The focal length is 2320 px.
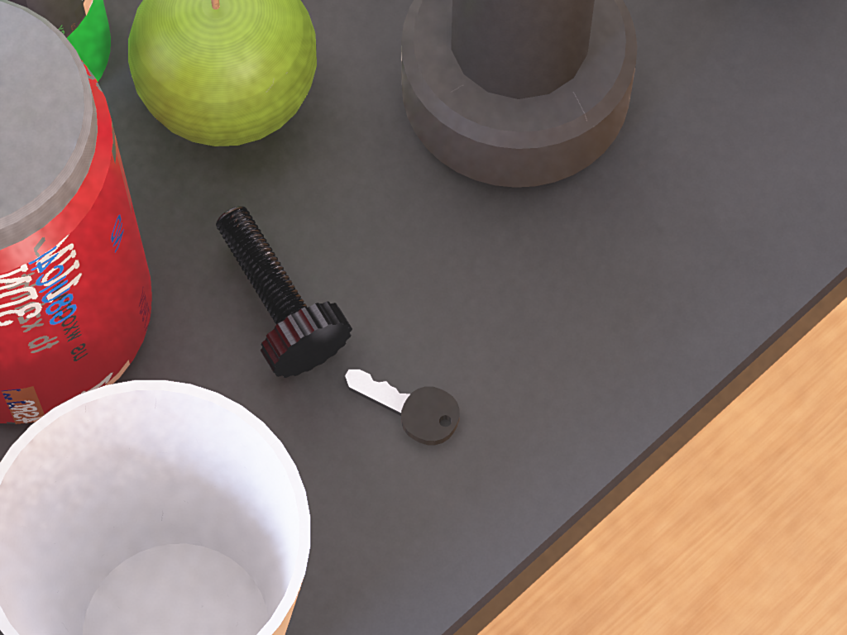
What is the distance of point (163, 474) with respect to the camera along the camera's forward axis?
68.2 cm

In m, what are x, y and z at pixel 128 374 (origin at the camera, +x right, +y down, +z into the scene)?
(-0.095, 0.019, 0.748)

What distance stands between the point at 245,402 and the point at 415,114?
0.367 feet

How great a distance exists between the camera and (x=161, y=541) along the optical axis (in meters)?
0.718

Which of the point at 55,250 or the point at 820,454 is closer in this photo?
the point at 55,250

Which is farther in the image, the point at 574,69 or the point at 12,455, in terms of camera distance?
the point at 574,69

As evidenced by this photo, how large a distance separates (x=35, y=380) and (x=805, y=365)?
790mm

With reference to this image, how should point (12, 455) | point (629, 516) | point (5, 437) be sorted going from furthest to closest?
point (629, 516) → point (5, 437) → point (12, 455)

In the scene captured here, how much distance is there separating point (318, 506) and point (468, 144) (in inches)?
5.02

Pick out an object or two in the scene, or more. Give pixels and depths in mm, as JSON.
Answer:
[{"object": "bolt", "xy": [294, 322], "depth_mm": 724}]

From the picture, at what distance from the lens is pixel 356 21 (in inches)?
31.60

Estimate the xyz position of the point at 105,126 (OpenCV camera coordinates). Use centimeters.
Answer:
(-9.0, -5.4, 65.5)

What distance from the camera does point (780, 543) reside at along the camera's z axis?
1.367m

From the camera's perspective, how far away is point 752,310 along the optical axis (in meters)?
0.758

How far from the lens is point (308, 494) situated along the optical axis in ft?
2.399

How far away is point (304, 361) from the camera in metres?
0.740

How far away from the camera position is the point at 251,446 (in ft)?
2.120

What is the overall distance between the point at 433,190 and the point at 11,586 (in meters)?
0.215
